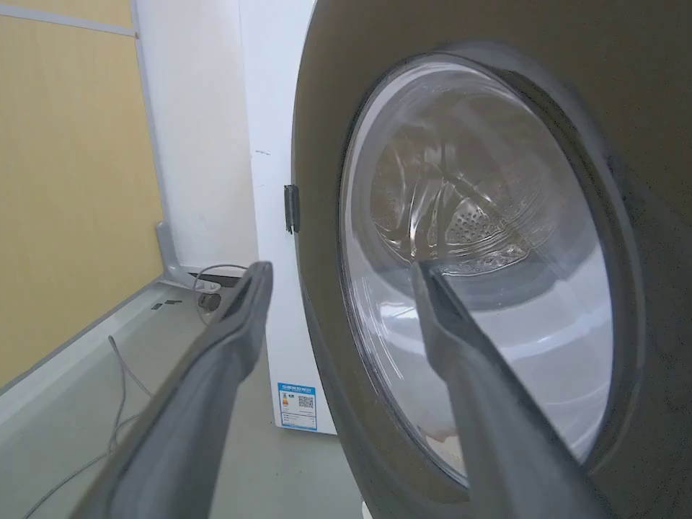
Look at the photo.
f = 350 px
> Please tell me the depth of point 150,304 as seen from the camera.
~111.0 cm.
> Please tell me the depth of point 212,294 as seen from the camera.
~110.1 cm.
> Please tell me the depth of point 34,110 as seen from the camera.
~68.8 cm.
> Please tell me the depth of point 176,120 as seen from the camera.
~100.0 cm.
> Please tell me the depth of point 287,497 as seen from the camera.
~58.9 cm.
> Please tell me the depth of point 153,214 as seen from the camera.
~106.7 cm.
